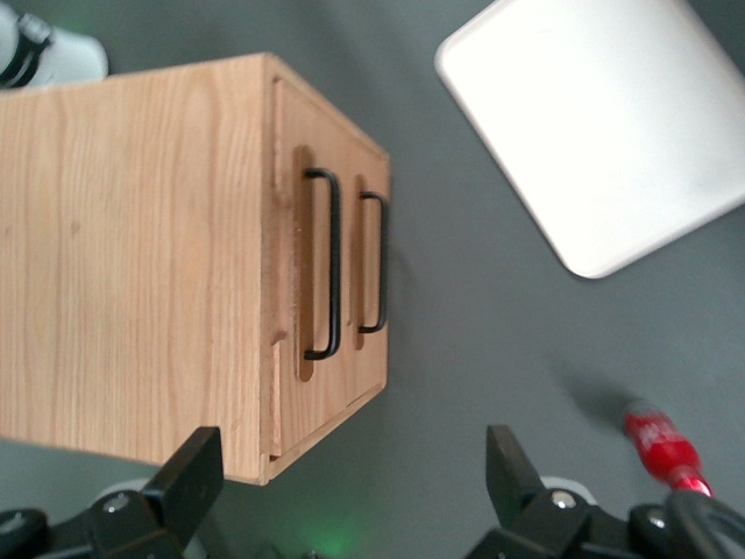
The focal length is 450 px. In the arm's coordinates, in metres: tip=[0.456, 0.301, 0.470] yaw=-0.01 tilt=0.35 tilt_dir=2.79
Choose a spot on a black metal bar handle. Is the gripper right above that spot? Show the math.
Black metal bar handle: at (317, 171)
Where the gripper would land: (488, 312)
Offset right in the picture ≈ -0.116 m
Offset up in the picture ≈ 0.145 m
Picture right, in the arm's axes = (cos(yaw), sin(yaw)) = (cos(-0.01), sin(-0.01)) = (1.000, -0.010)
Picture up, in the arm's axes = (-sin(yaw), cos(yaw)) = (0.010, 1.000)
Move = offset right × picture right + offset up × picture up = -0.116 × (1.000, -0.010) + 0.145 × (0.010, 1.000) = (-0.115, 0.146) m
Goal = tip + move = (0.456, 0.301) + (-0.115, 0.146) = (0.341, 0.447) m
Length of the move = √((-0.115)² + 0.146²) = 0.186 m
Lined up (within 0.02 m)? 0.186 ≥ 0.02, so no
